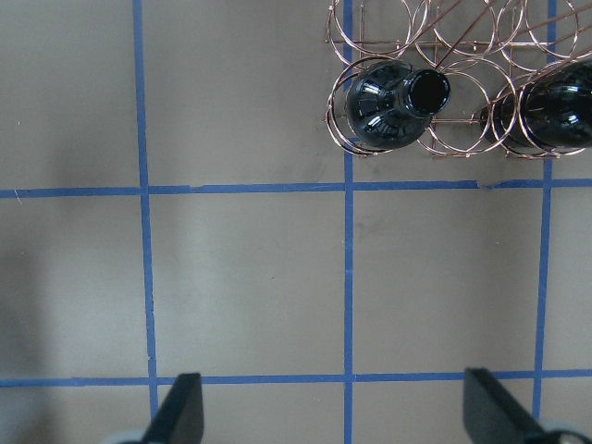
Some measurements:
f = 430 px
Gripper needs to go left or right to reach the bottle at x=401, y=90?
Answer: Right, judging by the image.
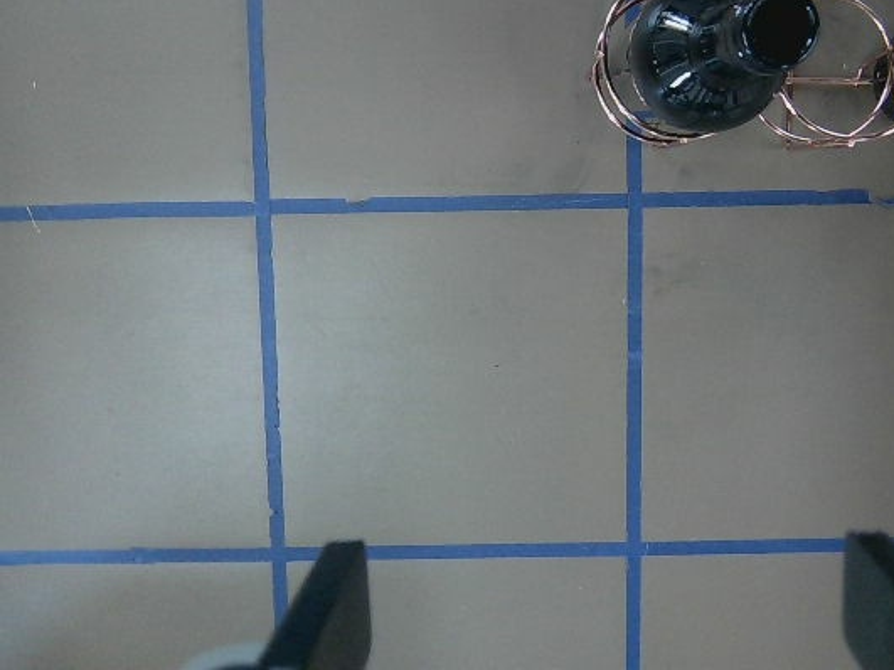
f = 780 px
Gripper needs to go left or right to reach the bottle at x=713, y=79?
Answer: Right, judging by the image.
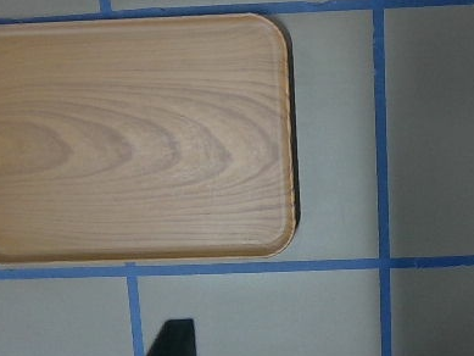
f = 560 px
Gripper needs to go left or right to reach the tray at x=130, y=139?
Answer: Left, judging by the image.
